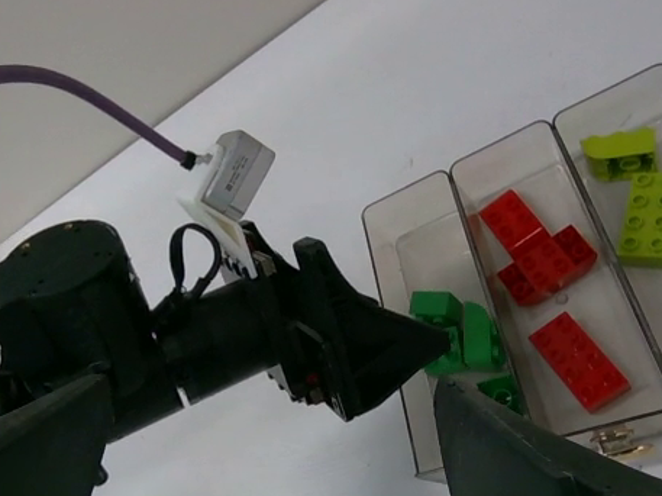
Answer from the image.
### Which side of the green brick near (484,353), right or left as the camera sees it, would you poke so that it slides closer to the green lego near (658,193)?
left

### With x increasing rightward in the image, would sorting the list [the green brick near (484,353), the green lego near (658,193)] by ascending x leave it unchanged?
yes

